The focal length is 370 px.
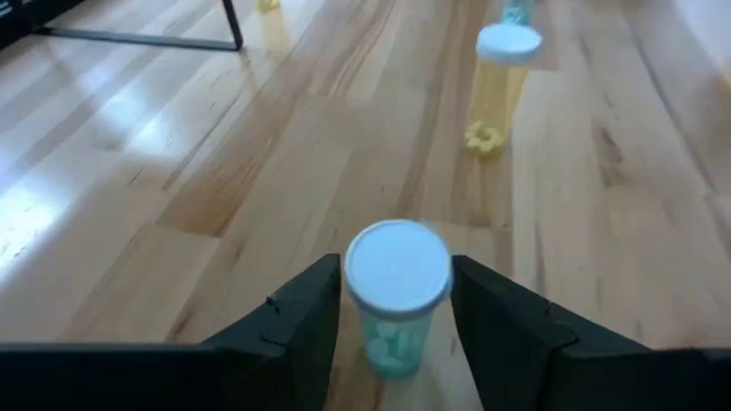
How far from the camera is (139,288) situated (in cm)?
16.3

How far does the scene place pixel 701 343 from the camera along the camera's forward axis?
137 millimetres

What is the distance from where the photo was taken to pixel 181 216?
188 millimetres

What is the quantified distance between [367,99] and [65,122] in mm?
199

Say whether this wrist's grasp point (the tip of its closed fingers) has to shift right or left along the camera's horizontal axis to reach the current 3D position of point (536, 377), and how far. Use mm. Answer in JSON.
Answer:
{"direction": "right", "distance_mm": 19}

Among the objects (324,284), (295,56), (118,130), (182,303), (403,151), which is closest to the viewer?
(324,284)

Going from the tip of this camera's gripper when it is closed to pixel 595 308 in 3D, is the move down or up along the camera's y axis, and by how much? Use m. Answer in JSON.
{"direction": "down", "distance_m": 0.021}

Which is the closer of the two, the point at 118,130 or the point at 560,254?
the point at 560,254

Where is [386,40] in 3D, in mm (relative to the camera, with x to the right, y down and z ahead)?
(15, -132, 290)

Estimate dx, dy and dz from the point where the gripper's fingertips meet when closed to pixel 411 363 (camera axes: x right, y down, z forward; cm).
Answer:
(0.5, 3.5, 1.8)

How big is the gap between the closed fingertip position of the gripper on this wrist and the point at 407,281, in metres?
0.03

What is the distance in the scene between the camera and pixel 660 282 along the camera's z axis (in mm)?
152

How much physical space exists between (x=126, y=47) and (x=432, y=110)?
26.2cm

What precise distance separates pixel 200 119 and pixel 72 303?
0.416 feet

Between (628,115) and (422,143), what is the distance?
126mm

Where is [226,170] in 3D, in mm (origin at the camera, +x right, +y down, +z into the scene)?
(-79, -21, 206)

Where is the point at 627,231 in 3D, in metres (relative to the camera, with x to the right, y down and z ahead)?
(0.119, 0.010, 0.169)

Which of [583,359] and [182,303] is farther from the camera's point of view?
[182,303]

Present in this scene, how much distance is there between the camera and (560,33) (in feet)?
0.94

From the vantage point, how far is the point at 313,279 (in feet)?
0.28

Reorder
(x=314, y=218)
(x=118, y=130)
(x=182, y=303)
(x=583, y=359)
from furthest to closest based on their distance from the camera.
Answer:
(x=118, y=130), (x=314, y=218), (x=182, y=303), (x=583, y=359)

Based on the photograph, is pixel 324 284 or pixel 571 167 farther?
pixel 571 167

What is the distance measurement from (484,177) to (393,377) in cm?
11.1

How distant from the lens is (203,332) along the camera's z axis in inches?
5.89

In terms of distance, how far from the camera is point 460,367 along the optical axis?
0.14 m

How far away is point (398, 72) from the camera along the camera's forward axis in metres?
0.26

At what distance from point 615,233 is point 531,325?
13.3 cm
